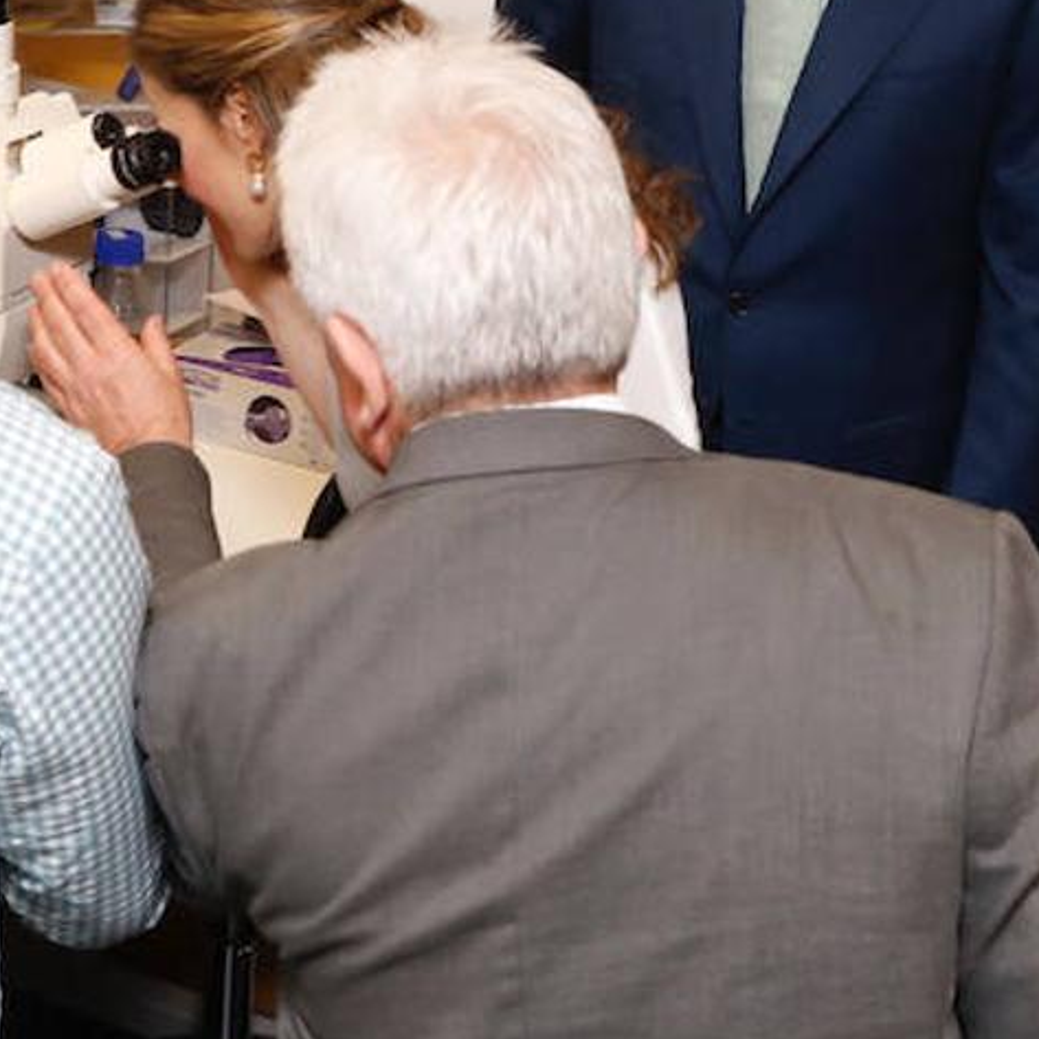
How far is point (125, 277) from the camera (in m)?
2.782
